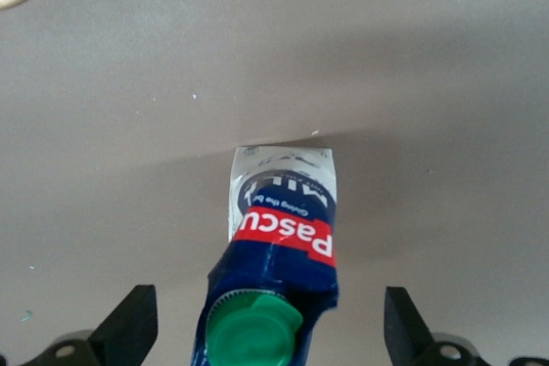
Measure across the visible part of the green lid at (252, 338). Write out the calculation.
Physical span ≈ 3.0 cm
Edges: (207, 338), (294, 338)
Span in pixels = 294 − 207 = 87 px
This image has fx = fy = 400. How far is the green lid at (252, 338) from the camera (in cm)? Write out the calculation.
Depth = focal length × physical span ÷ span in pixels = 400 × 3.0 ÷ 87 = 13.8 cm
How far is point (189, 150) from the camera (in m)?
0.31
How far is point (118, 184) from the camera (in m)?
0.32
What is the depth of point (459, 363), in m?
0.10
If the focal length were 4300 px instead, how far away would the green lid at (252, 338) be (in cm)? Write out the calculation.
Depth = focal length × physical span ÷ span in pixels = 4300 × 3.0 ÷ 87 = 148.3 cm
